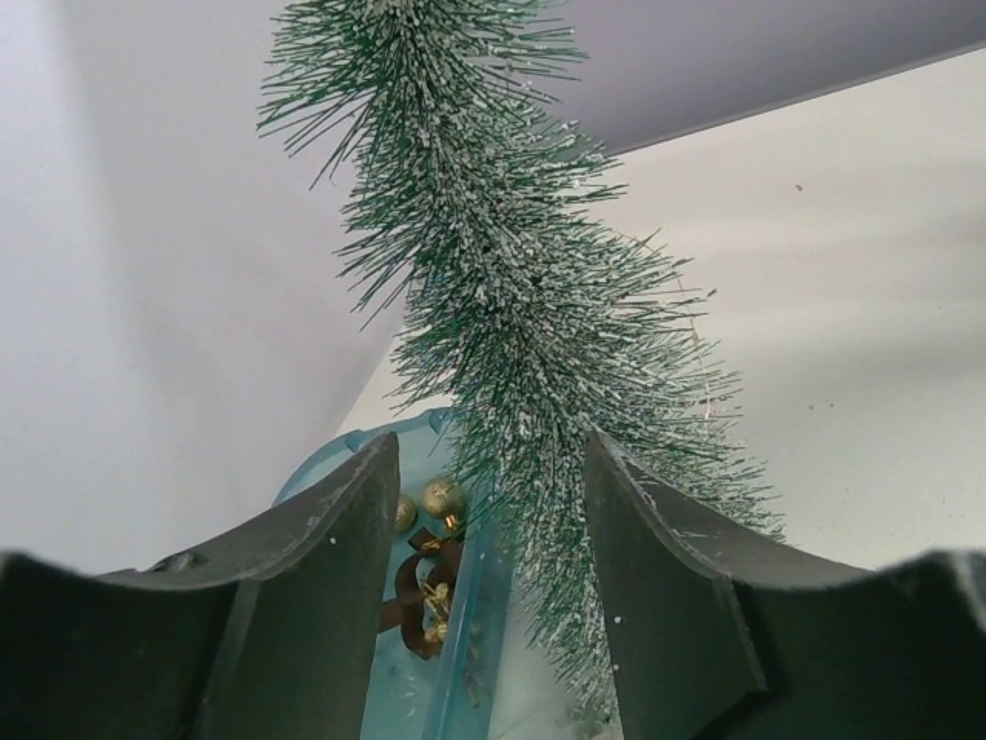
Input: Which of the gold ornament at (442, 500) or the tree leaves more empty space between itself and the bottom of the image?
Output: The tree
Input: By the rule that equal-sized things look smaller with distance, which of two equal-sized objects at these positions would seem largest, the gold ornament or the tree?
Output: The tree
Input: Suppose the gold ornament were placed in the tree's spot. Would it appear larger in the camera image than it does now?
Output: Yes
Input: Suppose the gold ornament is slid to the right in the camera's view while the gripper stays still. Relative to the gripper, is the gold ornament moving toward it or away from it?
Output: Toward it
